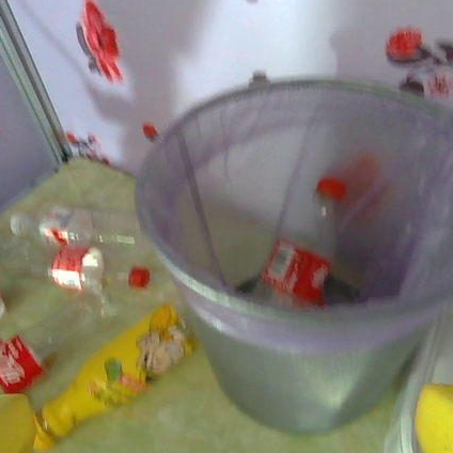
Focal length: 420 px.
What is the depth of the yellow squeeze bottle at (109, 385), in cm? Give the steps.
Physical size ~ 6.0 cm
Opposite edges: (90, 359), (122, 403)
Size in the image = sqrt((122 - 90)**2 + (403 - 359)**2) = 54 px
Distance from the camera = focal length * physical size / size in the image = 420 * 6.0 / 54 = 46.7 cm
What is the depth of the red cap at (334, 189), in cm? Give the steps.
Physical size ~ 3.1 cm
Opposite edges: (318, 184), (346, 193)
Size in the image = sqrt((346 - 318)**2 + (193 - 184)**2) = 29 px
Distance from the camera = focal length * physical size / size in the image = 420 * 3.1 / 29 = 44.9 cm
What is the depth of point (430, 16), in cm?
35.5
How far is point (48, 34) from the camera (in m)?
0.657
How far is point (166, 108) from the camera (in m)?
0.618
